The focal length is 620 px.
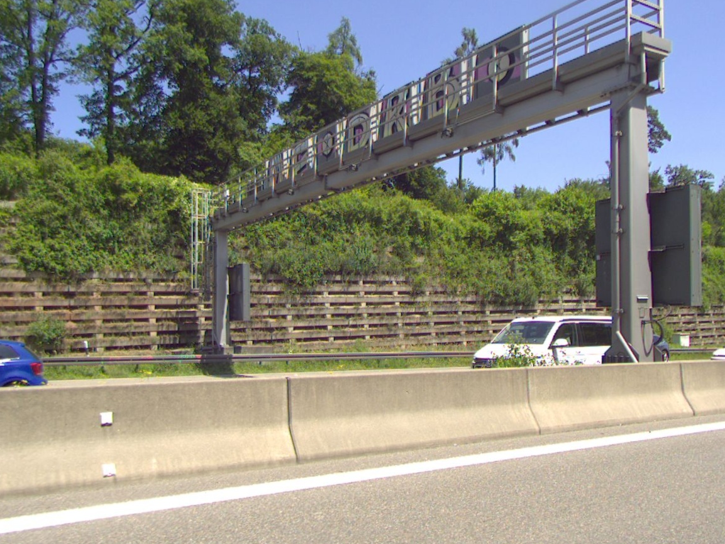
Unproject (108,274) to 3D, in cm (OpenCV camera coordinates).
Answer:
(-1159, 9, 2751)

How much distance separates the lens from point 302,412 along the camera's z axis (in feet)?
20.4

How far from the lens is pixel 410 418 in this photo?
6992mm

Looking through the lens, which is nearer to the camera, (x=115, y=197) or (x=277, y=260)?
(x=115, y=197)

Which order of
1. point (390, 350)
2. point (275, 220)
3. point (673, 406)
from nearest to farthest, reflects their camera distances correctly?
point (673, 406) → point (390, 350) → point (275, 220)

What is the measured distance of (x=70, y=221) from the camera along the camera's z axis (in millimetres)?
26975

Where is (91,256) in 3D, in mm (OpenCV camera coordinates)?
(-12186, -674, 27098)

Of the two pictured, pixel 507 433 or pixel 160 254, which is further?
pixel 160 254

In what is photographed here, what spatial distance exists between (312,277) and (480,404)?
25960 mm

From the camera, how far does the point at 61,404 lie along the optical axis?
16.3 feet

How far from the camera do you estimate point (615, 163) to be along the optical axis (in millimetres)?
11098

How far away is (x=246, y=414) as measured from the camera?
5.91 metres

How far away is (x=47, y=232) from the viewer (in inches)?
1044

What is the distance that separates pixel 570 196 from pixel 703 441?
4142cm

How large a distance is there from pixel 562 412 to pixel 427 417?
7.57 ft

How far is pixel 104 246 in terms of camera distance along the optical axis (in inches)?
1094

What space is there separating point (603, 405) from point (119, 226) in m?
24.6

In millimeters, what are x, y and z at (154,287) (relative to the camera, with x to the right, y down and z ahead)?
(-9848, 688, 28766)

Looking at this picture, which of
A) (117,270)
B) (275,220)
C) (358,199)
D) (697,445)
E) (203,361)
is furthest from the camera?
(358,199)

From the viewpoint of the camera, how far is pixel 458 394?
7.50m

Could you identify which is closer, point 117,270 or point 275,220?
point 117,270

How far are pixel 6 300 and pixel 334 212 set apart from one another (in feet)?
57.4

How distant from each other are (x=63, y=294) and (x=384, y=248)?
18180 mm
